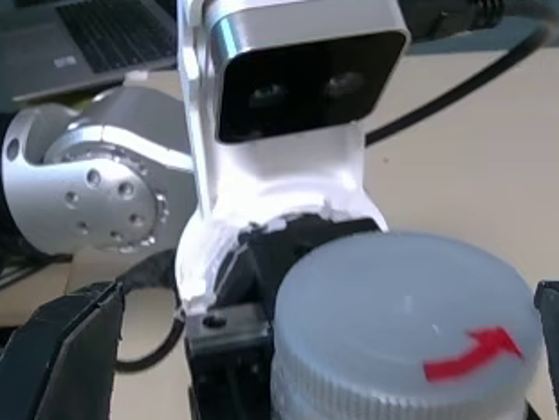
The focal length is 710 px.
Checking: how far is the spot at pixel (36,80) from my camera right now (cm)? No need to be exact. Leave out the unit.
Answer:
74
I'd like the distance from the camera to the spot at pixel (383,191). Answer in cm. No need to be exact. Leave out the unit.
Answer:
55
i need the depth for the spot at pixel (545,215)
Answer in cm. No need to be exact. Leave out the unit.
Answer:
50
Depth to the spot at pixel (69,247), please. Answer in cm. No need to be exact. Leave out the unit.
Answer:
28
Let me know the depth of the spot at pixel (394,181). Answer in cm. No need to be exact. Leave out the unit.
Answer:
56
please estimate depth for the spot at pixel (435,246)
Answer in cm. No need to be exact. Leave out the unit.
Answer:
15
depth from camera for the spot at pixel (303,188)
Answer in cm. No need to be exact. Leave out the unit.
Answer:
22
